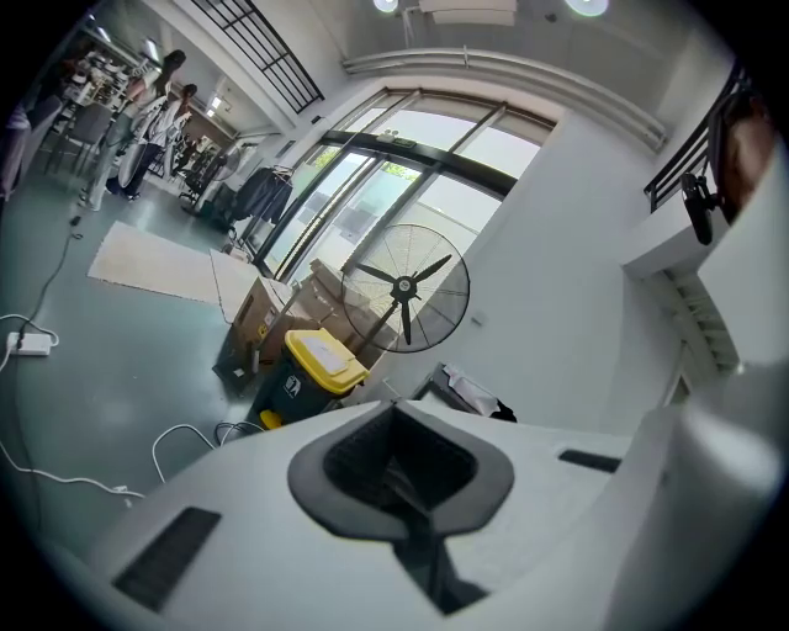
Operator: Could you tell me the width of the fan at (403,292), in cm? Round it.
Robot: Approx. 83 centimeters
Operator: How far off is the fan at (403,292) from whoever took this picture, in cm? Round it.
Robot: Approx. 109 centimeters
